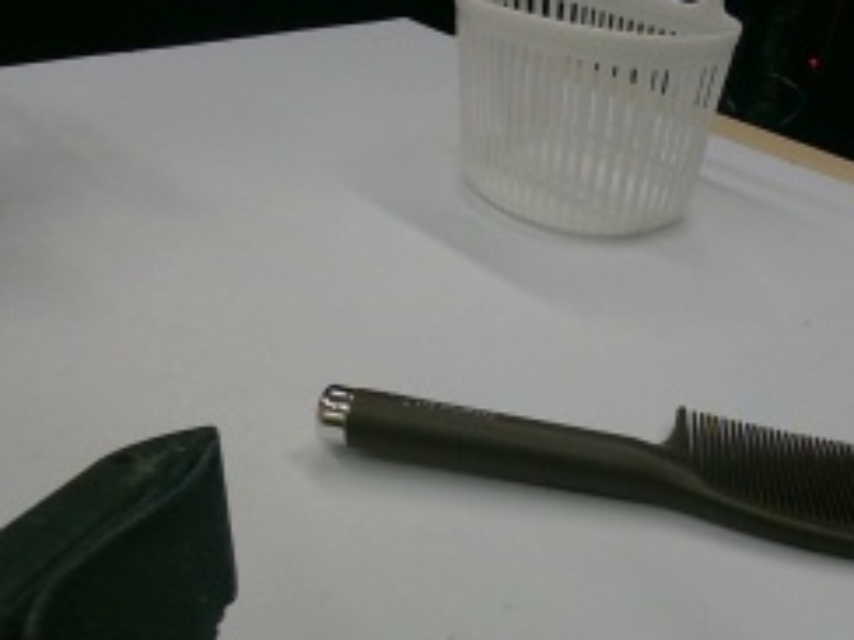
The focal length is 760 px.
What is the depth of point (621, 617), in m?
0.202
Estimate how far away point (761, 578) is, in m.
0.215
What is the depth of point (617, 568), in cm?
21.4
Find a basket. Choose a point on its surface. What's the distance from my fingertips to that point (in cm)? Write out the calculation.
Where the fingertips would meet: pixel (594, 452), depth ≈ 11.2 cm
Basket: pixel (589, 64), depth ≈ 31.2 cm
Ahead = object depth - fingertip depth = 31.2 - 11.2 = 20.0 cm
Right of the fingertips ≈ 1.4 cm
Down from the fingertips ≈ -14.8 cm
Total distance = √(ahead² + right² + down²) = √(20.0² + 1.4² + (-14.8)²) = 24.9 cm
